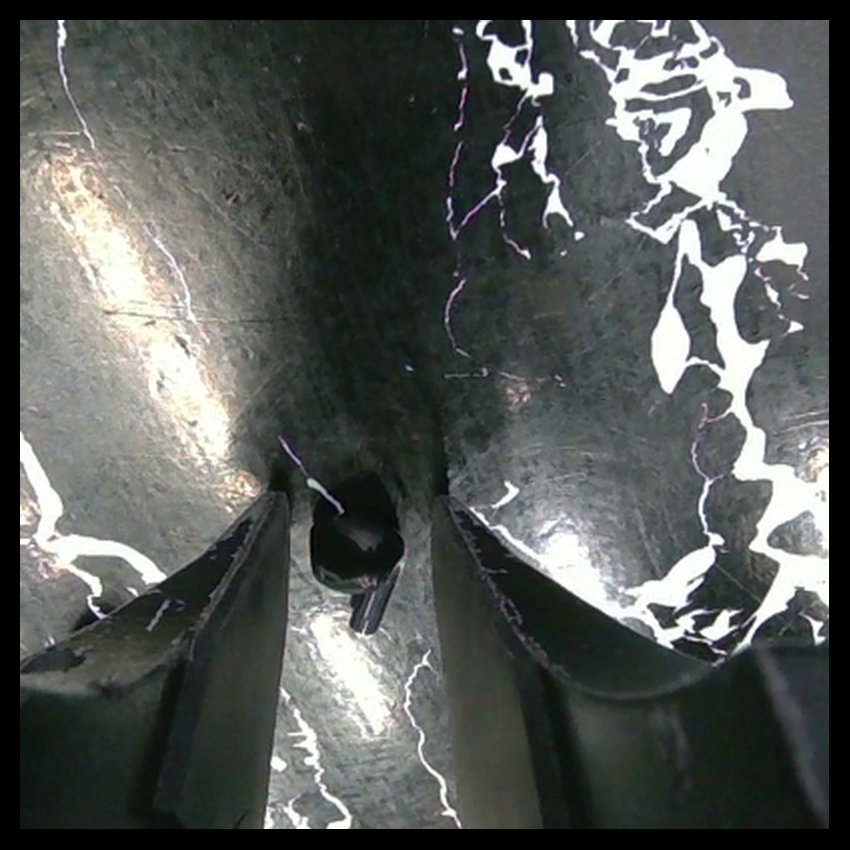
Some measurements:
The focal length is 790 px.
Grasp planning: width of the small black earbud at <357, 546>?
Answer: 1.9 cm
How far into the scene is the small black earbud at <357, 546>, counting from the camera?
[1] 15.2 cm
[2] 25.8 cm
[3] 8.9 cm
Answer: [1]
